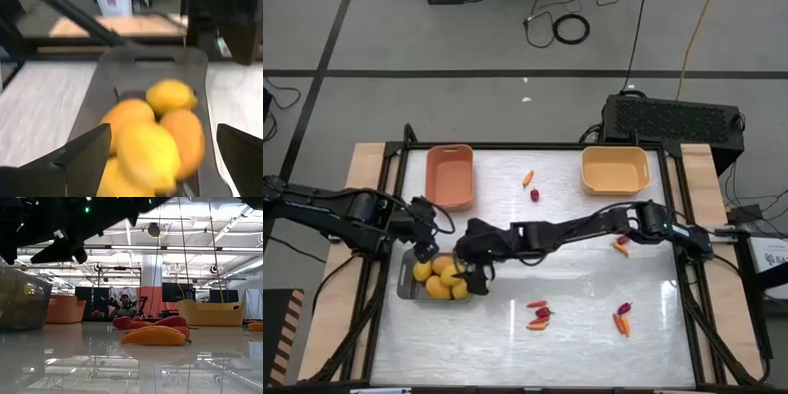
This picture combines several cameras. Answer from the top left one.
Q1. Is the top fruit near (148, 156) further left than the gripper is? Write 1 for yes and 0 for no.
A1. 1

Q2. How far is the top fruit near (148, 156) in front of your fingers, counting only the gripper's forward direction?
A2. The top fruit near (148, 156) is 0.8 in ahead.

